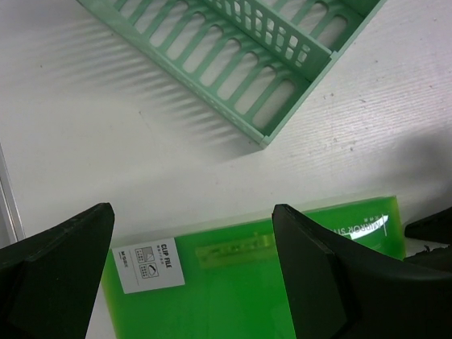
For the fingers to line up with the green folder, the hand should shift three centimetres to the right.
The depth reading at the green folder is thirty-three centimetres.
